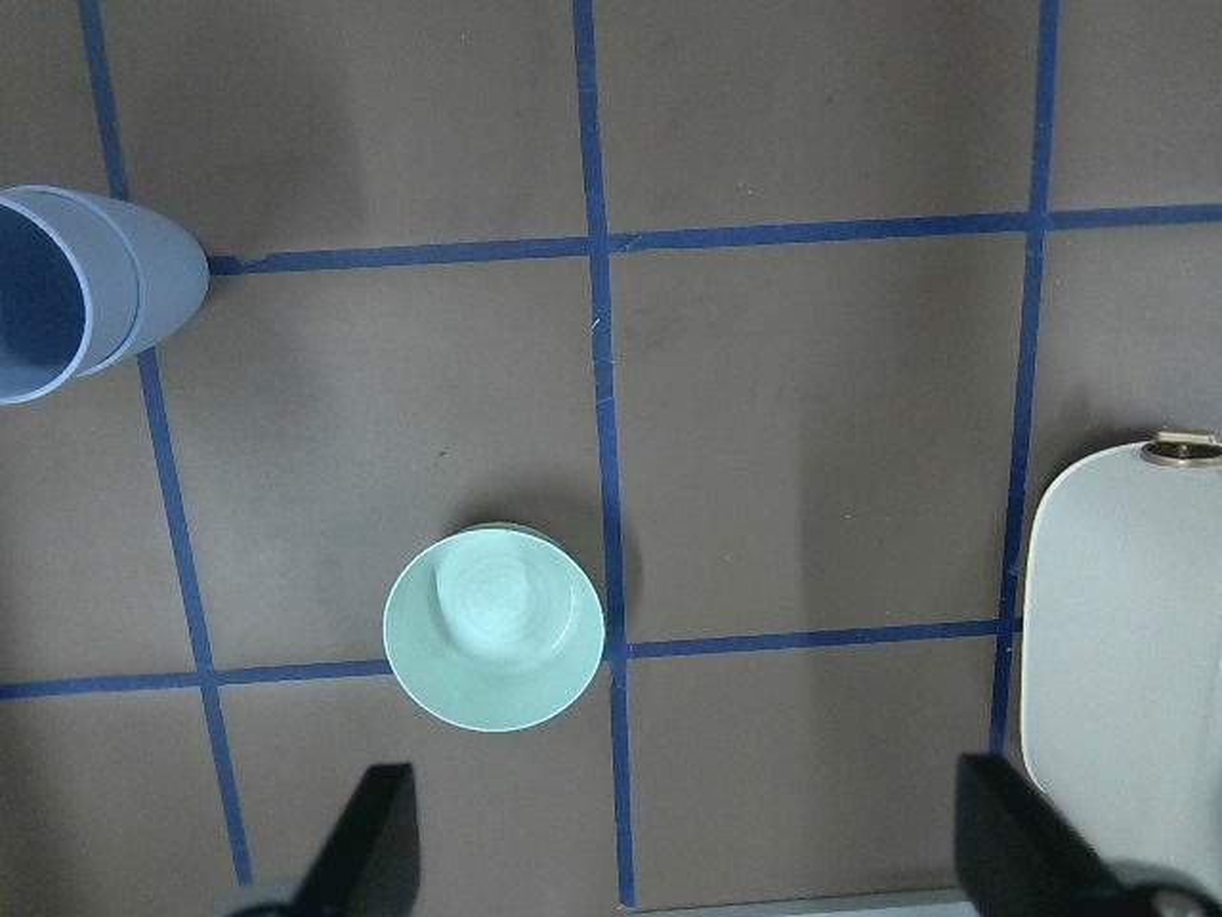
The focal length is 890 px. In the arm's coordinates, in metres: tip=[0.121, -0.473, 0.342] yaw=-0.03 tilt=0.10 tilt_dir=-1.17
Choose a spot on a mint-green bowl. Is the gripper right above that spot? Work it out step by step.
Mint-green bowl: at (493, 629)
Spot straight below the gripper: (613, 445)
Gap right in the image ≈ -0.073 m
Gap up in the image ≈ -0.109 m
Image right, in the arm's axes = (cos(yaw), sin(yaw)) = (cos(-0.03), sin(-0.03)) = (1.000, -0.030)
Image up, in the arm's axes = (-sin(yaw), cos(yaw)) = (0.030, 1.000)
Move = gap right × image right + gap up × image up = -0.073 × (1.000, -0.030) + (-0.109) × (0.030, 1.000) = (-0.076, -0.107) m
Target = tip + move = (0.121, -0.473) + (-0.076, -0.107) = (0.045, -0.580) m
Length of the move = √((-0.076)² + (-0.107)²) = 0.131 m
Lined up (within 0.02 m)? 0.131 ≥ 0.02, so no
